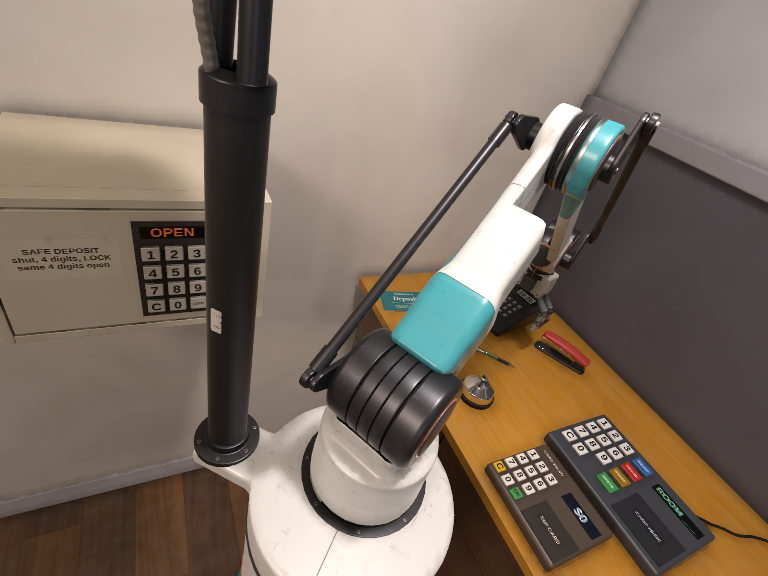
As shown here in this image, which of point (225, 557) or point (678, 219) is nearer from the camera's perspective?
point (678, 219)

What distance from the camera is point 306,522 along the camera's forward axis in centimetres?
53.9

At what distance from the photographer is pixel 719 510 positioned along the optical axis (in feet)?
3.022

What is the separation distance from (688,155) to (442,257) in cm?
70.4

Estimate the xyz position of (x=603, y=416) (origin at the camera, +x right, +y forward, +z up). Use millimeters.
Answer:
(536, 1021, -314)

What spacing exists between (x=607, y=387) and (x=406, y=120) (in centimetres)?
89.9

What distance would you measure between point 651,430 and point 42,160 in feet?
4.543

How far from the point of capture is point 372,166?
1079 mm

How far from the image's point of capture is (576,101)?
1.213 m

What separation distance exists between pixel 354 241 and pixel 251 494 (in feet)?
2.568

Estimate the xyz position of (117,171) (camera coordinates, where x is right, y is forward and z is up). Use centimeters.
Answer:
(-41.2, 64.6, 18.0)

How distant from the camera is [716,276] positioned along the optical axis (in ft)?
3.201

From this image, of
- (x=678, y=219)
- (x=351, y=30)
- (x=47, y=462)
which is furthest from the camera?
(x=47, y=462)

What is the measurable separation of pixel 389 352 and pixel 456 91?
0.811 m

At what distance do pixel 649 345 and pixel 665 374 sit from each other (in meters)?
0.081

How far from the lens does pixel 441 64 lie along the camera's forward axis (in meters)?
0.979

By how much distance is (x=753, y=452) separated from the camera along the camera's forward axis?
93.8 cm

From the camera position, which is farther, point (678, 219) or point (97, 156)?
point (678, 219)

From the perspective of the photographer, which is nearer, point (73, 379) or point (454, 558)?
point (454, 558)

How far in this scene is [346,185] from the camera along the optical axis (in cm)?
108.4

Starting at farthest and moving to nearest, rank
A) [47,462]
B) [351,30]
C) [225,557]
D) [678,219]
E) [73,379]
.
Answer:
1. [225,557]
2. [47,462]
3. [73,379]
4. [678,219]
5. [351,30]

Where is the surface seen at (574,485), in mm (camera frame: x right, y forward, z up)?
(387, 850, -402)

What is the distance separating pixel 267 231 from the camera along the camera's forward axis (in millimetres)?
718
